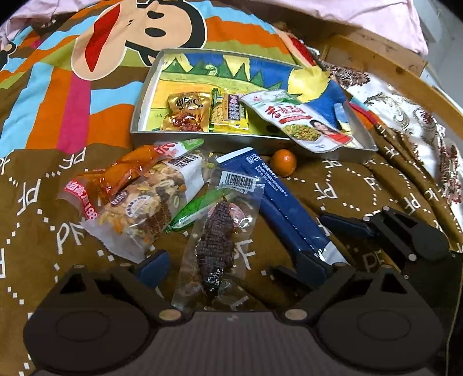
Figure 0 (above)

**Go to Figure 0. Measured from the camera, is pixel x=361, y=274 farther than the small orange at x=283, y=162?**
no

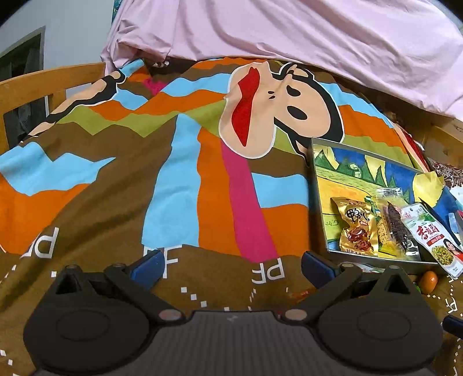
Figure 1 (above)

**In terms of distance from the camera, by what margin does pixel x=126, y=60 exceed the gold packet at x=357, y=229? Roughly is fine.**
Just about 8 inches.

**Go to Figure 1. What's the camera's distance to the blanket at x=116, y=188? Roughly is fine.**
6 inches.

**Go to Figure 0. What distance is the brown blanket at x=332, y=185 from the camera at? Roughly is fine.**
It's 10 inches away.

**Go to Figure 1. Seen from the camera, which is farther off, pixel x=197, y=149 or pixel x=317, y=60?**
Pixel x=317, y=60 is further away.

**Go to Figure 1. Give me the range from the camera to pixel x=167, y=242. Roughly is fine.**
It's 6 inches away.

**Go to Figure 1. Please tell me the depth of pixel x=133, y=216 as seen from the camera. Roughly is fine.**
About 6 inches from the camera.

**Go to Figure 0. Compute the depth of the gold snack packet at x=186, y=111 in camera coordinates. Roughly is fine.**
I'd estimate 10 inches.

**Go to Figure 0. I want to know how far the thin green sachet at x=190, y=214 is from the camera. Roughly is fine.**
The camera is 7 inches from the thin green sachet at x=190, y=214.

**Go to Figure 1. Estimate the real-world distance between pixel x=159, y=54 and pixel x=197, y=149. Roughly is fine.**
About 18 inches apart.

